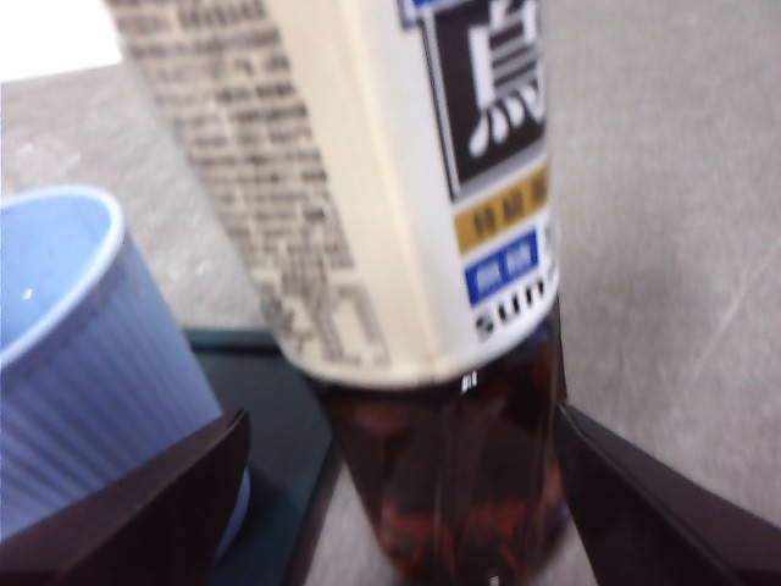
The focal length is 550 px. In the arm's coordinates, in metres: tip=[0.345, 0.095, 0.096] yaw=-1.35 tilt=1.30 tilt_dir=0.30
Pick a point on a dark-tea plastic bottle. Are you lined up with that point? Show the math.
Dark-tea plastic bottle: at (403, 244)
Where the gripper would land, going straight down: (428, 480)
Offset right in the picture: about 0.013 m (measured in the arm's xy plane; from this camera angle, the point appears left of the landing spot)
Offset up in the picture: about -0.009 m (measured in the arm's xy plane; from this camera angle, the point appears above the landing spot)
Picture right, in the arm's axes = (cos(yaw), sin(yaw)) = (cos(-1.35), sin(-1.35)) = (0.219, -0.976)
Picture up, in the arm's axes = (-sin(yaw), cos(yaw)) = (0.976, 0.219)
Move = offset right * picture right + offset up * picture up = 0.013 * (0.219, -0.976) + (-0.009) * (0.976, 0.219) = (-0.006, -0.015) m
Goal = tip + move = (0.345, 0.095) + (-0.006, -0.015) = (0.339, 0.080) m
Length of the move = sqrt((-0.006)^2 + (-0.015)^2) = 0.016 m
Lined up (within 0.02 m)? 0.016 < 0.02, so yes
